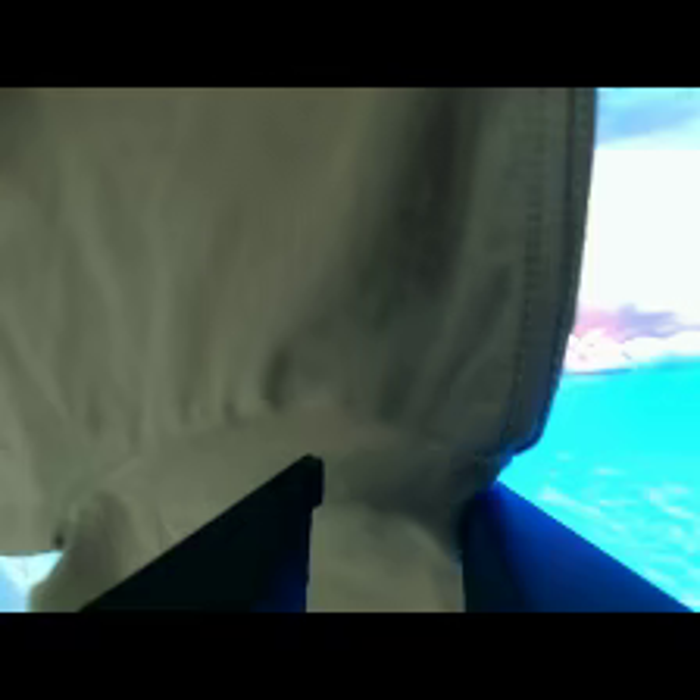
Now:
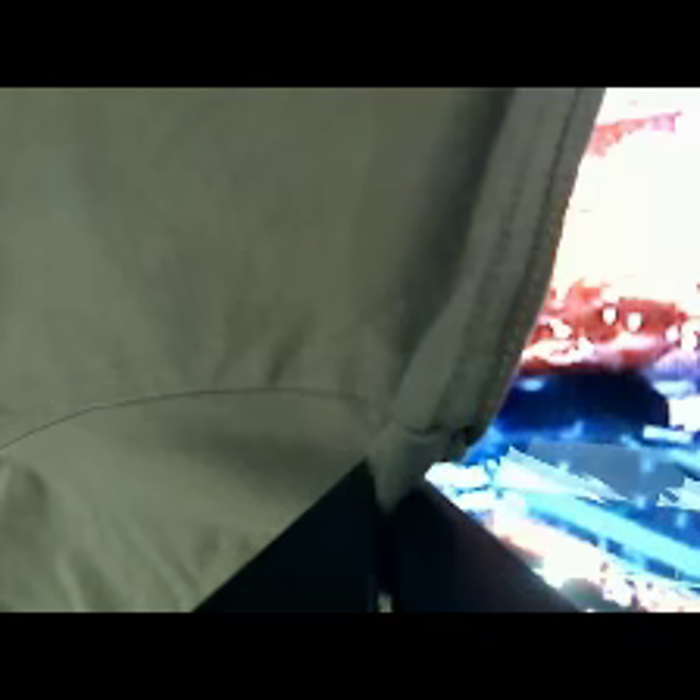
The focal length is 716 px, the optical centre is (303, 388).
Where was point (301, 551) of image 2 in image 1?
on the gripper
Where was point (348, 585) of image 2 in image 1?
on the gripper
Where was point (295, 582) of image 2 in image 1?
on the gripper
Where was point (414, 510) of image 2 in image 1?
on the gripper
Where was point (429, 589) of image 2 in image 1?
on the gripper
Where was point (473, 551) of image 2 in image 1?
on the gripper
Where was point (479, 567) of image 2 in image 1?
on the gripper
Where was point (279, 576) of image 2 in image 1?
on the gripper
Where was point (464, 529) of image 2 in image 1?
on the gripper
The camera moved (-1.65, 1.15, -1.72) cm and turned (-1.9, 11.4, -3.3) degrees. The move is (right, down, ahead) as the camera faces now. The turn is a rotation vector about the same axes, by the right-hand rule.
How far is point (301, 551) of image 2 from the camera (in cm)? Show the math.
Match in image 1: it moves with the camera, so can't triangulate
Estimated depth ≈ 11.3 cm
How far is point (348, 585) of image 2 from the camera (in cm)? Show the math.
Match in image 1: it moves with the camera, so can't triangulate
Estimated depth ≈ 10.6 cm
